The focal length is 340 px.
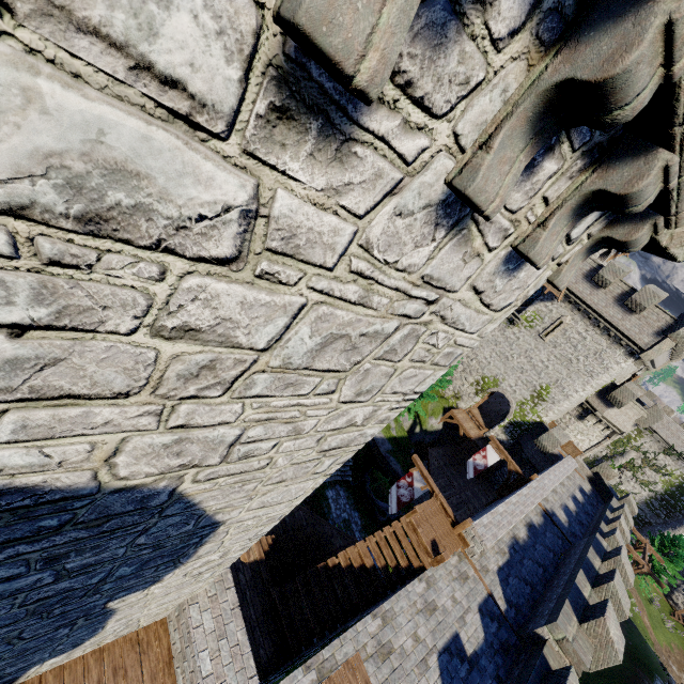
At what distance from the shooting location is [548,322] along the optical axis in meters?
30.5

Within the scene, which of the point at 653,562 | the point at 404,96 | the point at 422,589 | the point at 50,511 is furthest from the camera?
the point at 653,562

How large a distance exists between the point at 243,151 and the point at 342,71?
0.40 meters

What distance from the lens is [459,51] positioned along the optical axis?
123 cm

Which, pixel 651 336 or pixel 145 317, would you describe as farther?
pixel 651 336

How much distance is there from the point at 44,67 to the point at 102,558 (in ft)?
12.7

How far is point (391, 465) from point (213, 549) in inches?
966

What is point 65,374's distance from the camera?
58.2 inches

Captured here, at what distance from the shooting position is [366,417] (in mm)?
3629

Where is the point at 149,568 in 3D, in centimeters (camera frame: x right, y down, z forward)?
(-228, 267, 404)

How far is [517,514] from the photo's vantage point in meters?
16.3

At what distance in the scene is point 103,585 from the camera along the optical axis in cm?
374

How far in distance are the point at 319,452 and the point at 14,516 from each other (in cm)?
243

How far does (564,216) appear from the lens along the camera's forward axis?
88.1 inches

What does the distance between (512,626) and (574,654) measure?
1.94 meters

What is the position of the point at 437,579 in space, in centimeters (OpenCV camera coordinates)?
(334, 830, 1194)

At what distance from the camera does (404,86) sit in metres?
1.23

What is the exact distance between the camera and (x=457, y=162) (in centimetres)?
160

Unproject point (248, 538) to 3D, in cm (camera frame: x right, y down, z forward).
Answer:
(-143, 299, 522)

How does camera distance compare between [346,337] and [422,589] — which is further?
[422,589]

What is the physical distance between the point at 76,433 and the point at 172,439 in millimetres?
561

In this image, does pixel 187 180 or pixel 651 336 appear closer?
pixel 187 180

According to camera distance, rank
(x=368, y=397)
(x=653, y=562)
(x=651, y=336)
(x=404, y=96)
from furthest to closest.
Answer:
(x=653, y=562) > (x=651, y=336) > (x=368, y=397) > (x=404, y=96)
